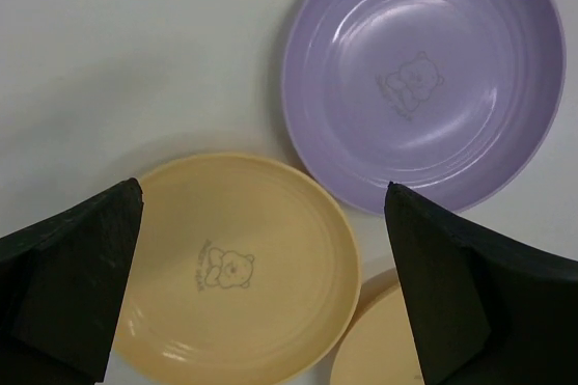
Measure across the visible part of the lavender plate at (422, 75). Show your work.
Actual size ~ 20.3 cm
Edges: (282, 74), (564, 63)
Size in pixels = sqrt((564 - 282)**2 + (74 - 63)**2) = 282 px
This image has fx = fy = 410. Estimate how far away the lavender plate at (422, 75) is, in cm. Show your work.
Depth = focal length * actual size / size in pixels = 410 * 20.3 / 282 = 29.5 cm
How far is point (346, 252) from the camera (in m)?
0.31
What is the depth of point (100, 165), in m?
0.29
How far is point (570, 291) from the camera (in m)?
0.06
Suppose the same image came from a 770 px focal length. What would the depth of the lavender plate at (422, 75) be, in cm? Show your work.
Depth = focal length * actual size / size in pixels = 770 * 20.3 / 282 = 55.4 cm
